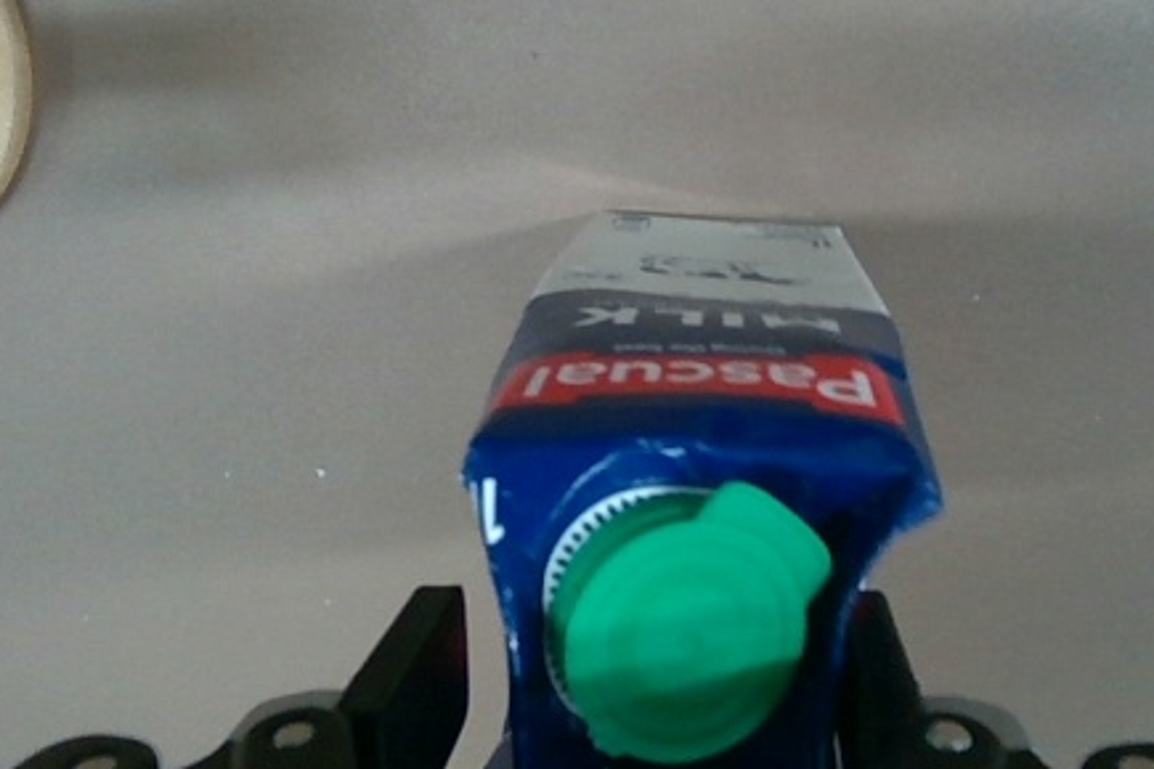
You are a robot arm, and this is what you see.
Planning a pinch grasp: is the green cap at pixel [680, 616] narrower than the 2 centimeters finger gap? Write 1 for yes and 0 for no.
0

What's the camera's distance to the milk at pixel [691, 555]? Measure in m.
From where the picture was taken, the milk at pixel [691, 555] is about 0.108 meters away.

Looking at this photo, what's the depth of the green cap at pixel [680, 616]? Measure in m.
Measured from the camera, the green cap at pixel [680, 616] is 0.109 meters away.

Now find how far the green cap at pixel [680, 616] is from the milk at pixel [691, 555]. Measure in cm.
From the milk at pixel [691, 555] to the green cap at pixel [680, 616] it is 0.7 centimeters.

